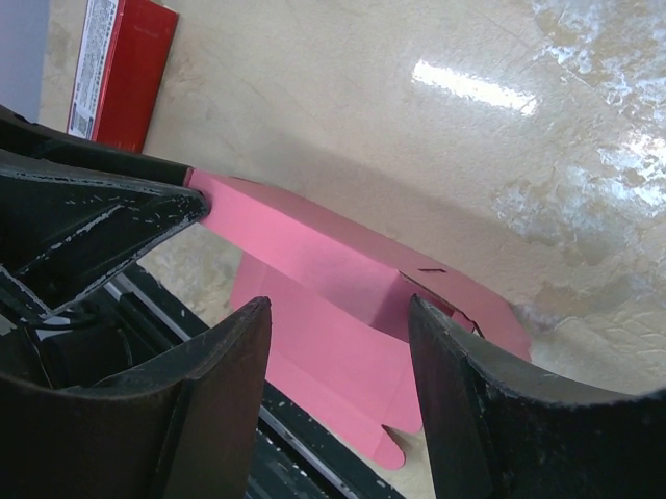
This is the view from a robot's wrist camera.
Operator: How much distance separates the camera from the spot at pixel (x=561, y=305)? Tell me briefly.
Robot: Maybe 7.5 inches.
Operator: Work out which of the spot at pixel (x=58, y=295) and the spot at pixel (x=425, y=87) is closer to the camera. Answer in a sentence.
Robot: The spot at pixel (x=58, y=295) is the nearer one.
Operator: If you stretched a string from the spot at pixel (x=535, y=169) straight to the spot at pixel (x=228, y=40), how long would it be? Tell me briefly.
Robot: Around 9.0 inches, point to point.
